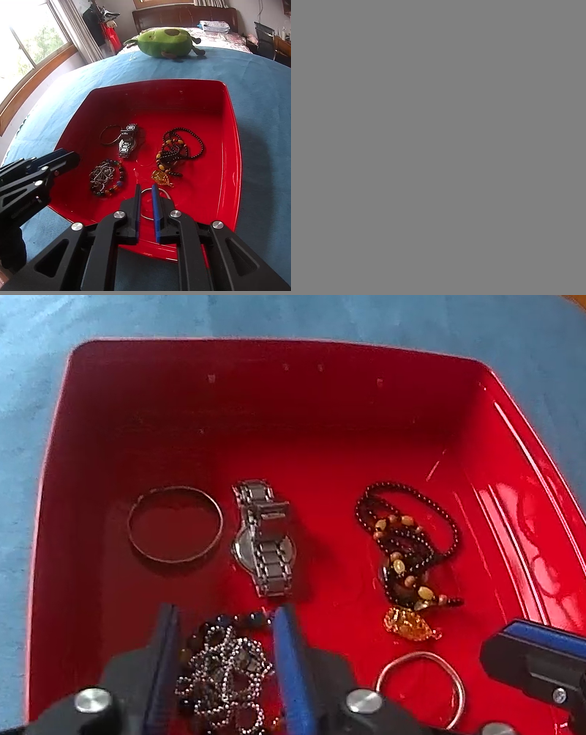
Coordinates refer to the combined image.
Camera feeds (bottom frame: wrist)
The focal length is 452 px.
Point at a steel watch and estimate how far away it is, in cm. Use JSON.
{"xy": [261, 538], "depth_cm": 21.8}
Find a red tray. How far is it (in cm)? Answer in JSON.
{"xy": [108, 373], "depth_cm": 22.3}
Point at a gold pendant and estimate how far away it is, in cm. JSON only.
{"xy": [410, 624], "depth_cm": 20.9}
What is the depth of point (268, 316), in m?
0.356
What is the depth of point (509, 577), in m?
0.236
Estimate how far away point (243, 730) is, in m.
0.173
